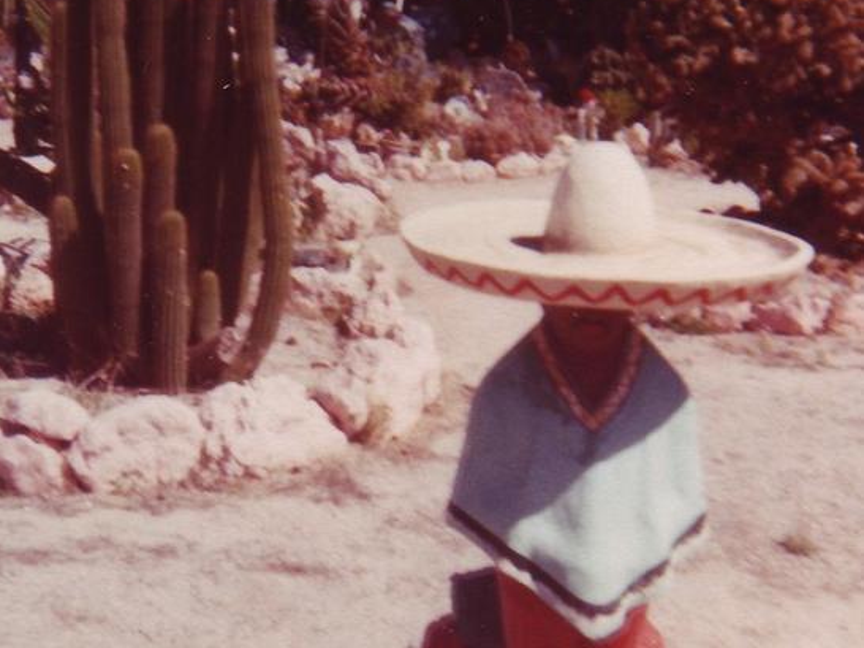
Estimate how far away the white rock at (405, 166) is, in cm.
1064.1
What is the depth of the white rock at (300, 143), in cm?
1006.2
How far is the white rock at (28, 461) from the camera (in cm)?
457.4
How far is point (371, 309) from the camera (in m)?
6.168
